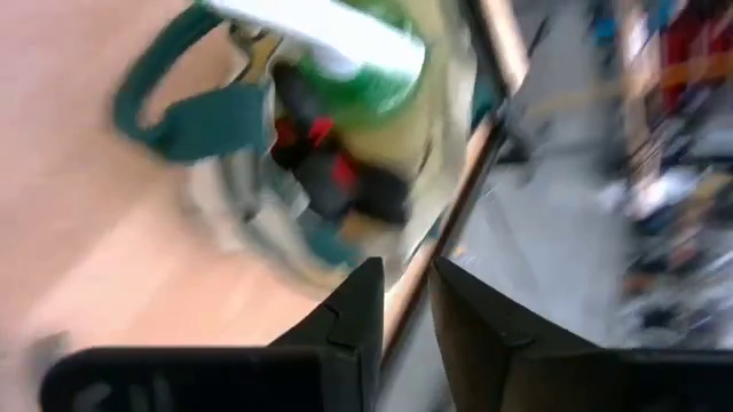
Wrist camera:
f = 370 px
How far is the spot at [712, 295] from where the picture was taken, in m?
4.127m
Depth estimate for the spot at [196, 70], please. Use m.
0.260m
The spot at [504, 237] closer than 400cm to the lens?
yes
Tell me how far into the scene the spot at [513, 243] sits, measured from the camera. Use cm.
288.1cm
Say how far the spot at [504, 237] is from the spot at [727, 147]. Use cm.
340.4cm
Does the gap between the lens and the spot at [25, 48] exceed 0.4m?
no
